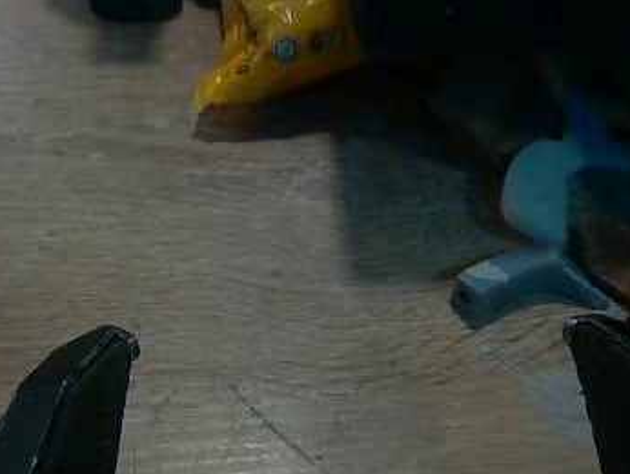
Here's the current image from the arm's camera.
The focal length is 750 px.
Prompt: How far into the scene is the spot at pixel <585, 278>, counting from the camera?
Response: That's 17.2 centimeters.

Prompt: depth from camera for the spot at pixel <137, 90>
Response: About 21.1 centimeters from the camera.

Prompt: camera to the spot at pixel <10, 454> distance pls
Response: Approximately 7.3 centimeters.

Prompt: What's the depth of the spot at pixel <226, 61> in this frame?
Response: 21.1 centimeters from the camera.

